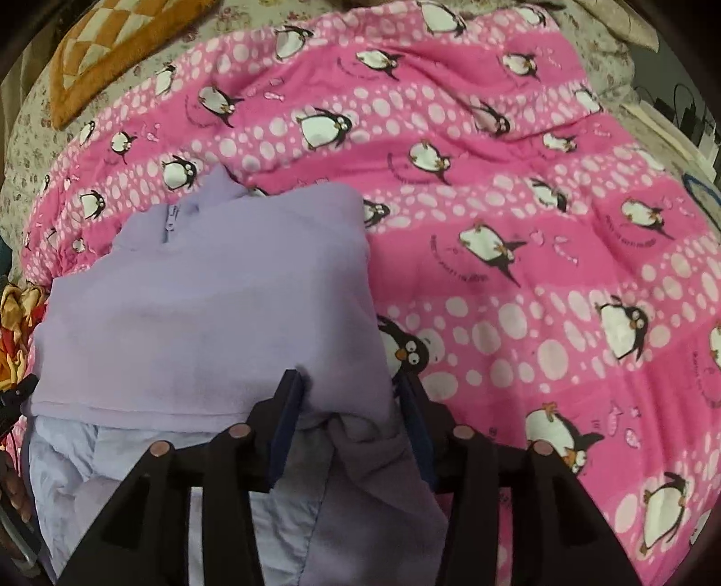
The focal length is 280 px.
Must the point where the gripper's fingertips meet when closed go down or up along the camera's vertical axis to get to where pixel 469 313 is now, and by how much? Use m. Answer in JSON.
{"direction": "up", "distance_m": 0.034}

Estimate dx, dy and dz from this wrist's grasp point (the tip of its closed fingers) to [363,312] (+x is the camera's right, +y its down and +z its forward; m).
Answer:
(0.006, -0.035, 0.003)

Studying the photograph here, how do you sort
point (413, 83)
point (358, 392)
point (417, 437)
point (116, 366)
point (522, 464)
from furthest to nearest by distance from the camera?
point (413, 83), point (116, 366), point (358, 392), point (417, 437), point (522, 464)

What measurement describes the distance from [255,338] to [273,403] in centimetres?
4.8

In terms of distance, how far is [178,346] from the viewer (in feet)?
0.443

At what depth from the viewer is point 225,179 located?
23.6cm

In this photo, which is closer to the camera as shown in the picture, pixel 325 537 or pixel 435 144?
pixel 325 537

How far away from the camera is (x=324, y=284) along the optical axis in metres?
0.136

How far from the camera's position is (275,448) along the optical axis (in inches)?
2.92

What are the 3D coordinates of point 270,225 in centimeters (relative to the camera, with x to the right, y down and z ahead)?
(-5.2, -5.5, 17.4)

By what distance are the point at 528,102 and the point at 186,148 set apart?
374 millimetres

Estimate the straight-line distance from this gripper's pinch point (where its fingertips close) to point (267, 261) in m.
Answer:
0.084

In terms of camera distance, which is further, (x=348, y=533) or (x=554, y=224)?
(x=554, y=224)

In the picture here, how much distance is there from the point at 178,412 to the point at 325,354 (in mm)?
84

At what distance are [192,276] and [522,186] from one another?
0.281 metres

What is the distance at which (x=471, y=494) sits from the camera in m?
0.052

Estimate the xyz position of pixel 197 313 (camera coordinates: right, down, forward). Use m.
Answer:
(-0.088, 0.003, 0.146)

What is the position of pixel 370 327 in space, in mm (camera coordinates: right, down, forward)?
(10, 9, 127)

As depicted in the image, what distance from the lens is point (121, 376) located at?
126 millimetres

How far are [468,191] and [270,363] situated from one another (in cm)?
21.4

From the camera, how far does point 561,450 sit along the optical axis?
9.1cm

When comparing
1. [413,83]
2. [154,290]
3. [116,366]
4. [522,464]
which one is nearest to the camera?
[522,464]

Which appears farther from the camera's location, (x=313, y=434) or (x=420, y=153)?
(x=420, y=153)

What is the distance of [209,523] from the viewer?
0.042 metres

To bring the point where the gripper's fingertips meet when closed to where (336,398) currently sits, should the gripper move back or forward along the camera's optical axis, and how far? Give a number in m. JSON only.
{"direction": "back", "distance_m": 0.022}

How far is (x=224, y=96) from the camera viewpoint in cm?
21.1

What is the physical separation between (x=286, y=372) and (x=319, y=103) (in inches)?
10.10
